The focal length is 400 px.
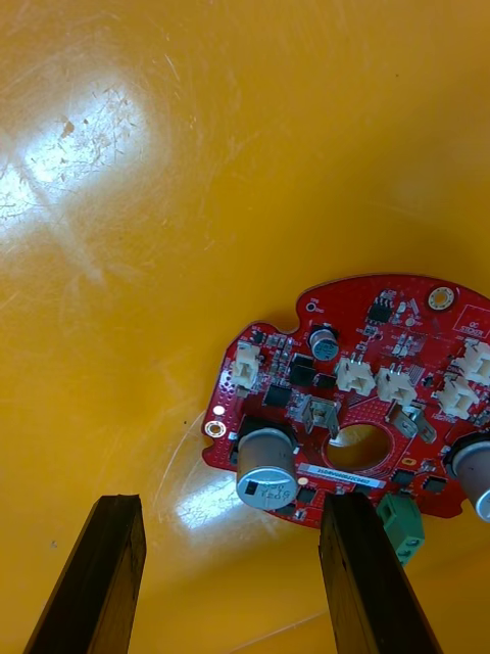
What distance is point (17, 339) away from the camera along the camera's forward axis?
11.5 cm

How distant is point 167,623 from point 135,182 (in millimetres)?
158

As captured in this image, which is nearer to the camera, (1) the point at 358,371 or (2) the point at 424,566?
(1) the point at 358,371

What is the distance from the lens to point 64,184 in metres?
0.103

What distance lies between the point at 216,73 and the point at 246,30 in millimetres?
11

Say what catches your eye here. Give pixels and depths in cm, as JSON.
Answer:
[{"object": "circuit board", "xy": [346, 410], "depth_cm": 11.0}]

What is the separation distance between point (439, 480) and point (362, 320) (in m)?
0.060

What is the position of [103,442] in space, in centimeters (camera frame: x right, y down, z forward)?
(-4.1, 3.9, 12.5)

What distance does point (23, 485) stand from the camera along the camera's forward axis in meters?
0.130

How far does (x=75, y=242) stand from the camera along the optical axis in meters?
0.107

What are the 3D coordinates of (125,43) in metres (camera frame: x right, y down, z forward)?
(-0.026, -0.065, 0.094)

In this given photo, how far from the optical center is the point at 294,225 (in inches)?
4.20

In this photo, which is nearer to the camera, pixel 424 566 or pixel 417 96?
pixel 417 96

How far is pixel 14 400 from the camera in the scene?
121 mm

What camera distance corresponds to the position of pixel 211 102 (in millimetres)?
98

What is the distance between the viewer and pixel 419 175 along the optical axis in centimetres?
10.4

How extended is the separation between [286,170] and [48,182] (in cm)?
6.1

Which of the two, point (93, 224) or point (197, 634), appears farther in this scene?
point (197, 634)
